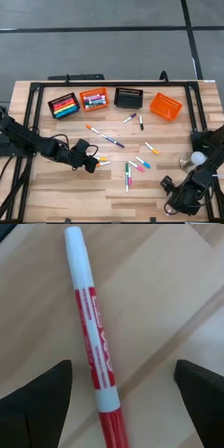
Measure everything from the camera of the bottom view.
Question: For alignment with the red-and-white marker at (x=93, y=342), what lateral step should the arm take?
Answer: Left by 0.015 m.

